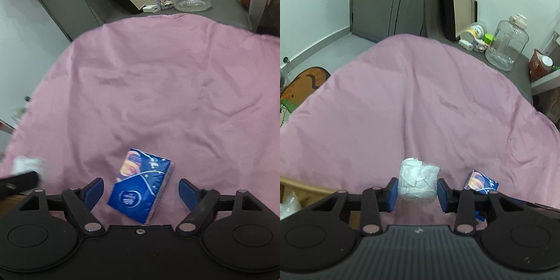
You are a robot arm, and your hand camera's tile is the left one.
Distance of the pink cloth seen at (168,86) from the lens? Approximately 0.207 metres.
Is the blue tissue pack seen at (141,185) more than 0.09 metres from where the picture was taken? Yes.
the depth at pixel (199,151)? Approximately 0.164 metres.
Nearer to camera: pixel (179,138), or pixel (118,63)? Pixel (179,138).
